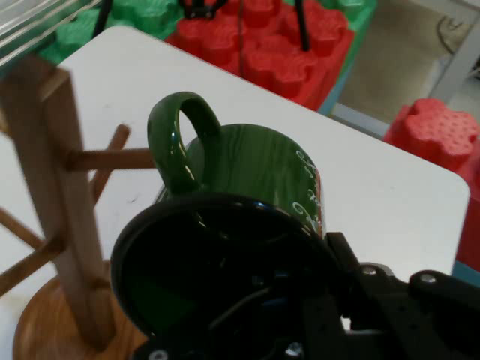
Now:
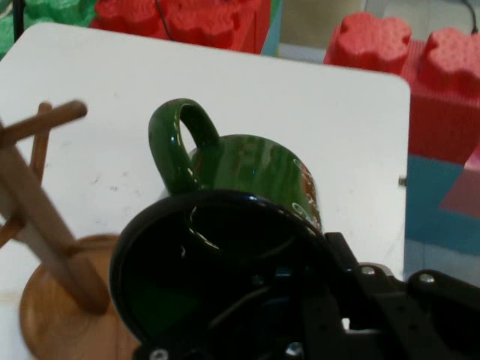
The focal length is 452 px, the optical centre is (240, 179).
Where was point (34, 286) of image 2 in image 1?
[40, 298]
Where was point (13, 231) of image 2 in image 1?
[54, 254]
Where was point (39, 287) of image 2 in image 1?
[45, 300]
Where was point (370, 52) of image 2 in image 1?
[435, 142]
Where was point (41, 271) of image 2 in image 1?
[55, 283]
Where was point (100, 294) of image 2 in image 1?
[108, 329]
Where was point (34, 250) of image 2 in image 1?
[62, 274]
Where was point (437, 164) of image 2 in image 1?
[472, 272]
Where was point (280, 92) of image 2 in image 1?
[339, 160]
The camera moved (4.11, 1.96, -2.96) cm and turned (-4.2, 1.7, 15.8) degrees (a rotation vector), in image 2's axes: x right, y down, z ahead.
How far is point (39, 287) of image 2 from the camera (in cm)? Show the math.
Match in image 1: (45, 300)
Lens distortion: small
Corrected for the turn = (45, 300) rotated by (4.2, -1.7, -15.8) degrees = (69, 316)
Parallax in x = 69 − 39 = 30 px
Pixels from centre = 69 − 240 = -171 px
Depth = (focal length × move right − pixels from centre × move ahead) ÷ parallax = (452 × 4.11 − (-171) × (-2.96)) ÷ 30 = (1857.72 − 506.16) ÷ 30 = 1351.56 ÷ 30 = 45.1 cm
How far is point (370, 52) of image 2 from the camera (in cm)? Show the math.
Match in image 1: (435, 142)
Lens distortion: small
Corrected for the turn = (435, 142) rotated by (4.2, -1.7, -15.8) degrees = (400, 59)
Parallax in x = 400 − 370 = 30 px
Pixels from centre = 400 − 240 = 160 px
Depth = (focal length × move right − pixels from centre × move ahead) ÷ parallax = (452 × 4.11 − 160 × (-2.96)) ÷ 30 = (1857.72 − (-473.6)) ÷ 30 = 2331.32 ÷ 30 = 77.7 cm
